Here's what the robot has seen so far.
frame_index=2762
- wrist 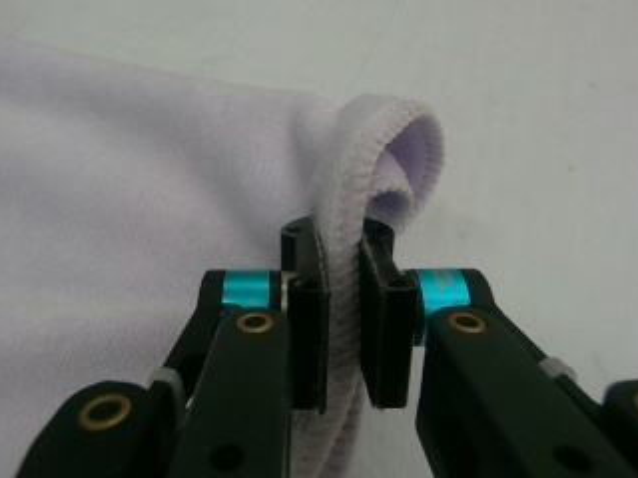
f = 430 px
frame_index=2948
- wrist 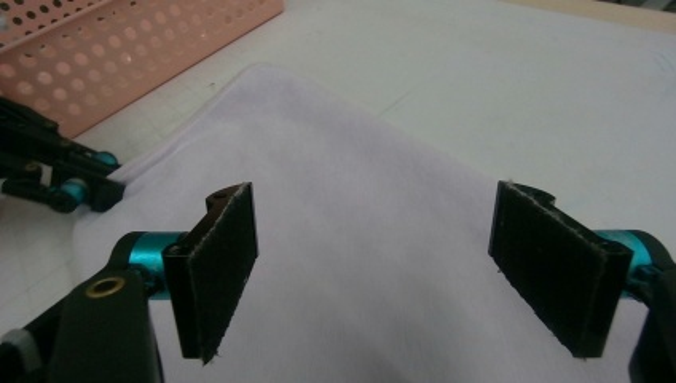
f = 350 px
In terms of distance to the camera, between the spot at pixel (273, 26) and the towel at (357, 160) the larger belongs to the spot at pixel (273, 26).
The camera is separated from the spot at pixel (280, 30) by 14 inches.
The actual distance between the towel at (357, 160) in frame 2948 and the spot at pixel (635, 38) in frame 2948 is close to 9 inches.
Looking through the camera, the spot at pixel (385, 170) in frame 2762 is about 4 inches away.
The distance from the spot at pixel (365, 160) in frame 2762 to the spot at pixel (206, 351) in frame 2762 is 2 inches.
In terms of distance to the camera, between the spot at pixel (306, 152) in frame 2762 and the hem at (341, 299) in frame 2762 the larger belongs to the spot at pixel (306, 152) in frame 2762.
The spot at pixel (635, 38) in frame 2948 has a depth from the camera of 10 inches.
